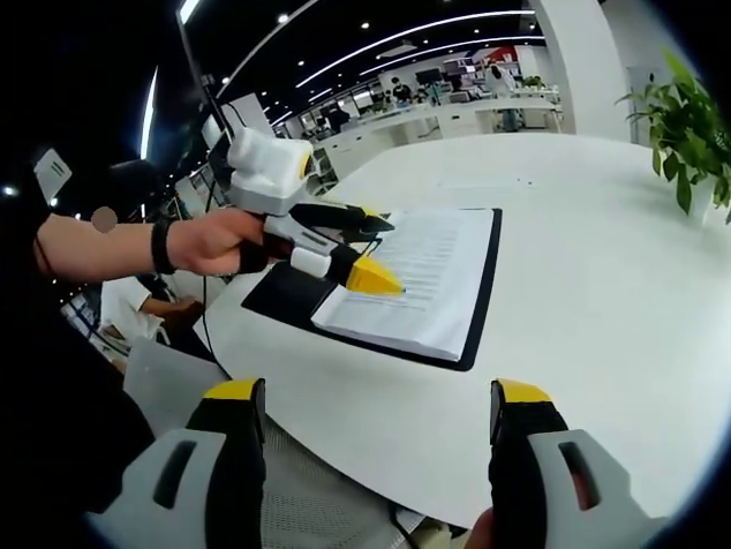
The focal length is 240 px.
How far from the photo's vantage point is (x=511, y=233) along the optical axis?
336 mm

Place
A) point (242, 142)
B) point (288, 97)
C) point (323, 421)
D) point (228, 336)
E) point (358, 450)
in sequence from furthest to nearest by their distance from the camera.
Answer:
point (288, 97)
point (228, 336)
point (323, 421)
point (358, 450)
point (242, 142)

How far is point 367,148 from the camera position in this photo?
98.20 inches

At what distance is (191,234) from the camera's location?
7.99 inches

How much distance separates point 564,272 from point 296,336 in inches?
15.49

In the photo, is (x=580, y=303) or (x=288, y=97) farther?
(x=288, y=97)

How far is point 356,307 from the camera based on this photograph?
1.102 ft

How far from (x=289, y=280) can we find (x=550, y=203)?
1.787 ft

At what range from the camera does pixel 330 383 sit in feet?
0.880

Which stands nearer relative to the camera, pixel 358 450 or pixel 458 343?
pixel 358 450

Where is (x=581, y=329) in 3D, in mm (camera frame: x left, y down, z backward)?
(-231, 58, -180)

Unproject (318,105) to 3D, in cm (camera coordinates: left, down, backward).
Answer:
(110.3, -387.3, -455.0)

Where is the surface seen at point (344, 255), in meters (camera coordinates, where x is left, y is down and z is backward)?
(0.018, -0.016, -0.201)

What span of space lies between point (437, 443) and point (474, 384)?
67 mm

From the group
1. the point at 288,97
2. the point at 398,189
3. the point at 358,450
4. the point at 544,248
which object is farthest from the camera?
the point at 288,97

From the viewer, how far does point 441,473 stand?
0.488 feet

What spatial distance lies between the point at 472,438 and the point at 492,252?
0.839 feet

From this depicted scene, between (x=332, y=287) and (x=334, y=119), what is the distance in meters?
5.043

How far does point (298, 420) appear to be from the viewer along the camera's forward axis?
0.242 metres

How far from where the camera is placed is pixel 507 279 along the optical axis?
0.277 m

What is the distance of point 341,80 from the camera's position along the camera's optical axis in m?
4.343

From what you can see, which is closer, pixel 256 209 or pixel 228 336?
pixel 256 209

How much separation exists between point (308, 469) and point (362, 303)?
0.227 metres
